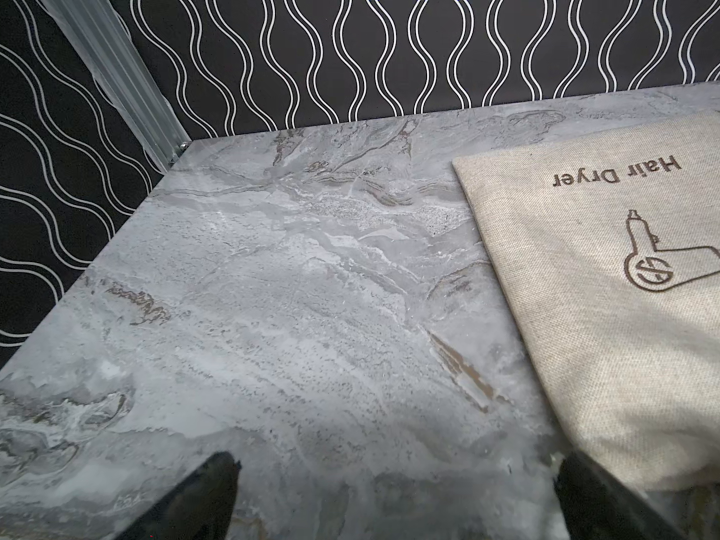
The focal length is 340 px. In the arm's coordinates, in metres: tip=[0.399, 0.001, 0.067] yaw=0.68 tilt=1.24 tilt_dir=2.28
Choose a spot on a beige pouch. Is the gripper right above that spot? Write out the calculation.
Beige pouch: pixel (681, 321)
Going straight down, the gripper lands at: (416, 522)
Gap right in the picture ≈ 0.142 m
Gap up in the picture ≈ 0.078 m
Picture right, in the arm's axes = (cos(yaw), sin(yaw)) = (cos(0.68), sin(0.68)) = (0.778, 0.629)
Picture up, in the arm's axes = (-sin(yaw), cos(yaw)) = (-0.629, 0.778)
Move = gap right · picture right + gap up · picture up = 0.142 · (0.778, 0.629) + 0.078 · (-0.629, 0.778) = (0.061, 0.150) m
New position = tip + move = (0.399, 0.001) + (0.061, 0.150) = (0.460, 0.151) m
Length of the move = √(0.061² + 0.150²) = 0.162 m
Lined up (within 0.02 m)? 0.162 ≥ 0.02, so no
